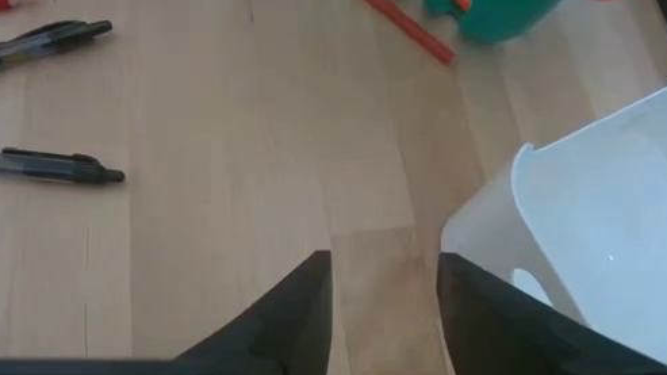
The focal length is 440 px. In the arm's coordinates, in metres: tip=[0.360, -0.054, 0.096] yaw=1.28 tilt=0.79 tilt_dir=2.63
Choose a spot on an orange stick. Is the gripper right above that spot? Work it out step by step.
Orange stick: at (426, 35)
Going straight down, the gripper lands at: (314, 338)
Gap right in the picture: about 0.065 m
Gap up in the picture: about 0.183 m
Picture right, in the arm's axes = (cos(yaw), sin(yaw)) = (cos(1.28), sin(1.28)) = (0.287, 0.958)
Picture up, in the arm's axes = (-sin(yaw), cos(yaw)) = (-0.958, 0.287)
Move = gap right * picture right + gap up * picture up = 0.065 * (0.287, 0.958) + 0.183 * (-0.958, 0.287) = (-0.157, 0.115) m
New position = tip + move = (0.360, -0.054) + (-0.157, 0.115) = (0.203, 0.061) m
Length of the move = sqrt((-0.157)^2 + 0.115^2) = 0.195 m
Lined up (within 0.02 m)? 0.195 >= 0.02, so no
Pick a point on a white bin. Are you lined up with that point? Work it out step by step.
White bin: at (625, 211)
Going straight down, the gripper lands at: (314, 338)
Gap right in the picture: about 0.188 m
Gap up in the picture: about 0.078 m
Picture right, in the arm's axes = (cos(yaw), sin(yaw)) = (cos(1.28), sin(1.28)) = (0.287, 0.958)
Picture up, in the arm's axes = (-sin(yaw), cos(yaw)) = (-0.958, 0.287)
Move = gap right * picture right + gap up * picture up = 0.188 * (0.287, 0.958) + 0.078 * (-0.958, 0.287) = (-0.021, 0.202) m
New position = tip + move = (0.360, -0.054) + (-0.021, 0.202) = (0.339, 0.148) m
Length of the move = sqrt((-0.021)^2 + 0.202^2) = 0.203 m
Lined up (within 0.02 m)? 0.203 >= 0.02, so no
